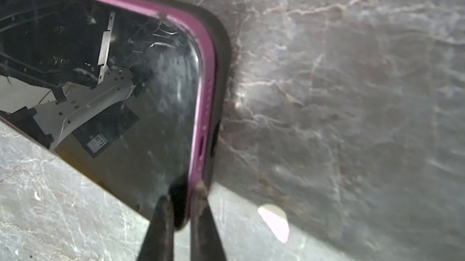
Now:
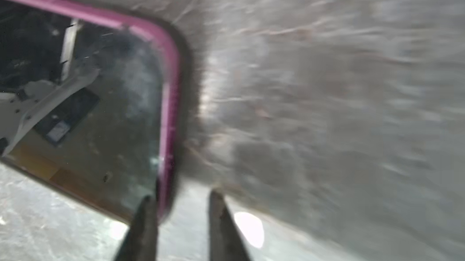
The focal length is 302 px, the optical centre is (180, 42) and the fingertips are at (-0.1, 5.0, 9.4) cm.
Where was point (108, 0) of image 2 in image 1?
out of view
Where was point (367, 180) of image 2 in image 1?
[408, 176]
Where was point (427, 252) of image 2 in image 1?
out of view
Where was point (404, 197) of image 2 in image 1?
[453, 198]
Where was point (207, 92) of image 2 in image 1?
[233, 76]
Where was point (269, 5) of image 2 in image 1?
out of view
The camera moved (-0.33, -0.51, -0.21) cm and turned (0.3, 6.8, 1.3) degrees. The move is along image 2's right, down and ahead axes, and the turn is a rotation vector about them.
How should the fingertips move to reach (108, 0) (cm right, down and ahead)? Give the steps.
Match in image 1: out of view, so can't triangulate
Estimated depth ≈ 10.1 cm
Right of the camera = (x - centre x) × depth / focal length = (108 - 180) × 10.1 / 302 = -2.4 cm
Down from the camera = (y - centre y) × depth / focal length = (0 - 42) × 10.1 / 302 = -1.4 cm
Offset = (right, down, depth) - fingertips = (-2.4, -1.4, 10.1) - (-0.1, 5.0, 9.4) = (-2.3, -6.4, 0.7) cm
Is that point where the fingertips would close? no
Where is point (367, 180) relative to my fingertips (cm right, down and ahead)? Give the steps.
Match in image 1: (408, 176)
Lens distortion: small
Without the rotation = (408, 176) rotated by (-0.3, -6.8, -1.3) degrees = (359, 163)
Disparity in y = 163 - 180 = -17 px
Pixels from centre = 163 - 42 = 121 px
Depth = (focal length × move down - pixels from centre × move ahead) / disparity = (302 × (-0.51) - 121 × (-0.21)) / (-17) = (-154.02 - (-25.41)) / (-17) = -128.61 / (-17) = 7.6 cm
Right of the camera ≈ 4.7 cm
Down from the camera ≈ 3.3 cm
Offset = (right, down, depth) - fingertips = (4.7, 3.3, 7.6) - (-0.1, 5.0, 9.4) = (4.8, -1.7, -1.8) cm
Is that point where the fingertips would close? no
